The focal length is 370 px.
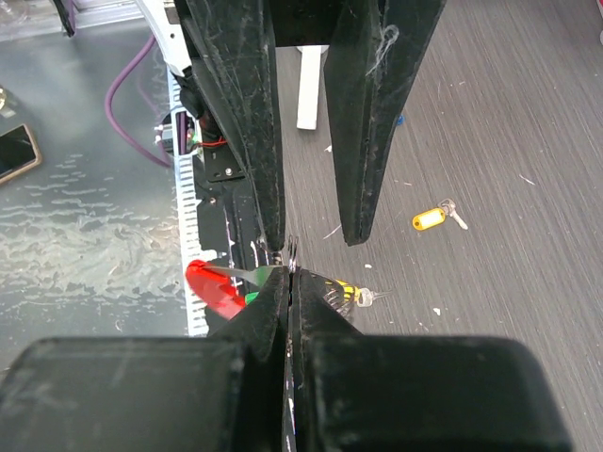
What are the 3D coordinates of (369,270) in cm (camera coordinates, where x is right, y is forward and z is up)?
(10.0, 50.5, -5.5)

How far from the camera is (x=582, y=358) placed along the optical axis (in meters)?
0.460

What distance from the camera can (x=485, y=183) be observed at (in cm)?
53.7

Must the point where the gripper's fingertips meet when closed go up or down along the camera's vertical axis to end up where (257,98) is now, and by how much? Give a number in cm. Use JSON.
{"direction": "up", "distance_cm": 5.2}

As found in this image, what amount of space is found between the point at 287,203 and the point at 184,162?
0.174 meters

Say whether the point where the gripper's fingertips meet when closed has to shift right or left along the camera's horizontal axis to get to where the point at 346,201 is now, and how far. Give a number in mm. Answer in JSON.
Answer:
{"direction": "right", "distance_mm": 19}

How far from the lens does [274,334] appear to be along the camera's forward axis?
0.080 meters

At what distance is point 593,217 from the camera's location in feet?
1.689

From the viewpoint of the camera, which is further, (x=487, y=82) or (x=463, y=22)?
(x=463, y=22)

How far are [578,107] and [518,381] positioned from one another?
71.0cm

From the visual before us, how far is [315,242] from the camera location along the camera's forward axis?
520 millimetres

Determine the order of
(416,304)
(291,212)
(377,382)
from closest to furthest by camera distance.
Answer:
(377,382) < (416,304) < (291,212)

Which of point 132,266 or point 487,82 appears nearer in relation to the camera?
point 132,266

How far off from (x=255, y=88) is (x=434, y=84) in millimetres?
585

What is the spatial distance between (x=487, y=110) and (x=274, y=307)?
60.2cm

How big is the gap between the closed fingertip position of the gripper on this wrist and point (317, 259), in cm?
36.5

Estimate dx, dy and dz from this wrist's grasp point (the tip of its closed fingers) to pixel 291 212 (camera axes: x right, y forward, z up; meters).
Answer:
(-0.005, 0.387, 0.044)

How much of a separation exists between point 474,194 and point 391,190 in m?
0.119

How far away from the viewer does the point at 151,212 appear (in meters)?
0.543

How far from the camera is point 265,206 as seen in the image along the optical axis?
115 millimetres

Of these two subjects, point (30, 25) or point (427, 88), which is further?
point (30, 25)

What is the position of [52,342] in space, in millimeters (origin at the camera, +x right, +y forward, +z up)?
(-23, 35, -11)

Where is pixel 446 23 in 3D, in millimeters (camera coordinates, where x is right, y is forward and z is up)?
(257, 629, 356)

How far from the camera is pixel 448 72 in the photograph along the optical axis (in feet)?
1.963

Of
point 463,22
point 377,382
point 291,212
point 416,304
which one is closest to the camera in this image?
point 377,382

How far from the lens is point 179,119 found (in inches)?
23.13

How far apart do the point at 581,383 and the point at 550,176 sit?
282 millimetres
